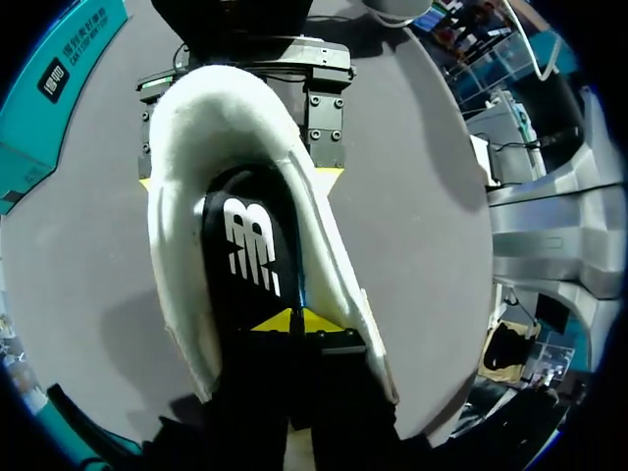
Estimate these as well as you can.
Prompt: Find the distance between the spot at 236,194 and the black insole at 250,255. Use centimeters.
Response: Roughly 3.7 centimeters.

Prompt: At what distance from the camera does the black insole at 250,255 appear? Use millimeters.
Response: 119 millimeters or so.

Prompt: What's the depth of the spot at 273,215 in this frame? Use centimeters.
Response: The camera is 11.9 centimeters from the spot at 273,215.

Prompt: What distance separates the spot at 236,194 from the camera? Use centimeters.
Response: That's 11.7 centimeters.

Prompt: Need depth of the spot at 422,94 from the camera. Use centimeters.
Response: Depth: 21.5 centimeters.

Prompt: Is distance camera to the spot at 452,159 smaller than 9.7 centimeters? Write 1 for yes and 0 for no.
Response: 0

